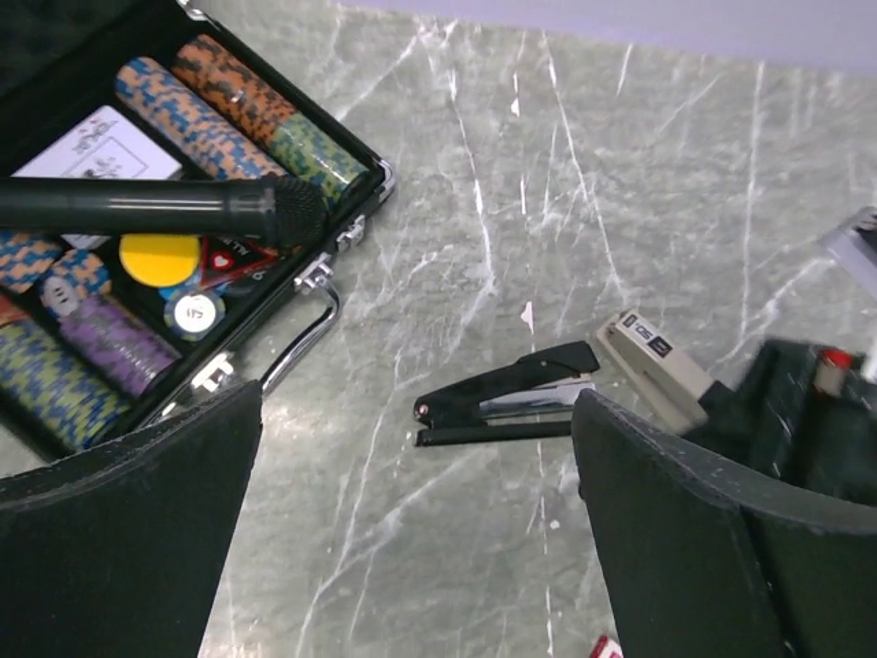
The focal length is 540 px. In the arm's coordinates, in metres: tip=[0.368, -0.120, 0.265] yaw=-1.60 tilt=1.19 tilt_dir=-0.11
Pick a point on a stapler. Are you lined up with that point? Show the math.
Stapler: at (543, 383)
Spot straight below the gripper: (357, 456)
Gap right in the picture ≈ 0.131 m
Gap up in the picture ≈ 0.055 m
Picture right, in the arm's axes = (cos(yaw), sin(yaw)) = (cos(-1.60), sin(-1.60)) = (-0.029, -1.000)
Picture up, in the arm's axes = (-sin(yaw), cos(yaw)) = (1.000, -0.029)
Move = gap right × picture right + gap up × picture up = 0.131 × (-0.029, -1.000) + 0.055 × (1.000, -0.029) = (0.051, -0.133) m
Goal = tip + move = (0.368, -0.120) + (0.051, -0.133) = (0.419, -0.253) m
Length of the move = √(0.051² + (-0.133)²) = 0.142 m
Lined up (within 0.02 m)? 0.142 ≥ 0.02, so no
